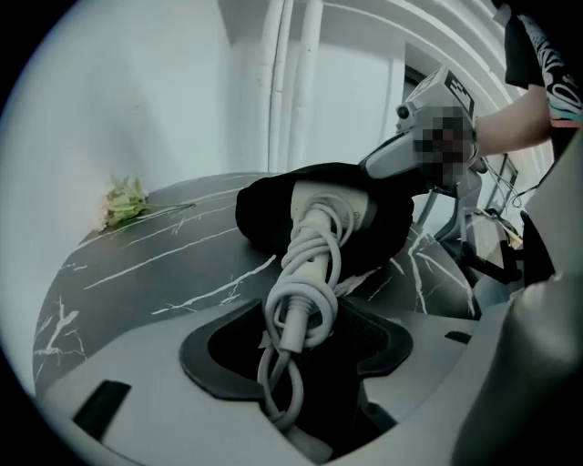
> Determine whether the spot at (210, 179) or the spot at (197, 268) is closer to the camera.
spot at (197, 268)
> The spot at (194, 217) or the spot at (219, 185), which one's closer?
spot at (194, 217)
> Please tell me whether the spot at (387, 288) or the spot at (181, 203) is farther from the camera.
spot at (181, 203)
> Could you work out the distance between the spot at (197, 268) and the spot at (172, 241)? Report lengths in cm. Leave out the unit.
7.7
